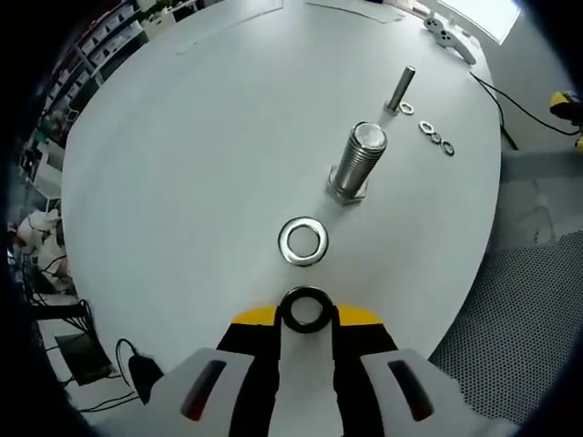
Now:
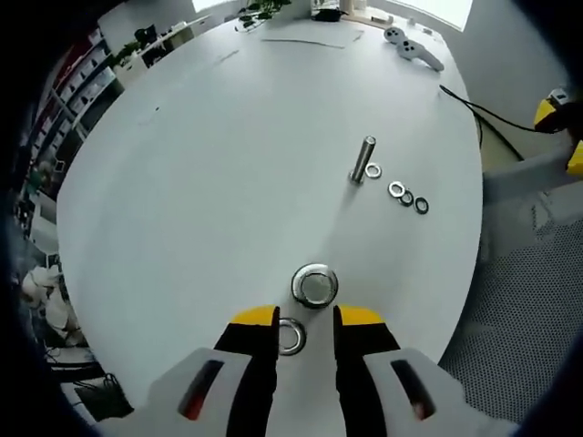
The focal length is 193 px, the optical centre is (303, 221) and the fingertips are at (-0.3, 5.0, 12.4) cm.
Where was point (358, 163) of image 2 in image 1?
[395, 93]
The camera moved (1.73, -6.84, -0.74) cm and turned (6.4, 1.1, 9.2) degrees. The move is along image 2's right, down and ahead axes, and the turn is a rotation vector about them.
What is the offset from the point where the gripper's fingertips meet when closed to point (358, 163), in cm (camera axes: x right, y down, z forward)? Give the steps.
Match in image 1: (395, 93)
Lens distortion: too large to triangulate
Depth by eye ≈ 15.6 cm
Right of the camera ≈ 4.7 cm
Down from the camera ≈ -5.0 cm
Offset = (right, down, depth) − fingertips = (4.7, -5.0, 15.6) − (-0.3, 5.0, 12.4) = (5.0, -10.0, 3.2) cm
Between the fingers? no
